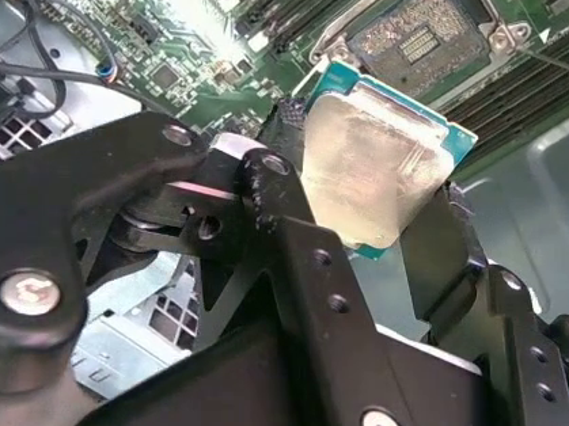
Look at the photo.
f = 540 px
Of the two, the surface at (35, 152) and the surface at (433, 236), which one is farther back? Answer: The surface at (433, 236), by depth.
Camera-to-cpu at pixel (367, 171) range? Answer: Maybe 5.7 inches.
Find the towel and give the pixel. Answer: I don't see any towel in this image.
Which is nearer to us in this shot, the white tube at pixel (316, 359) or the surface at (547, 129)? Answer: I don't see a white tube.
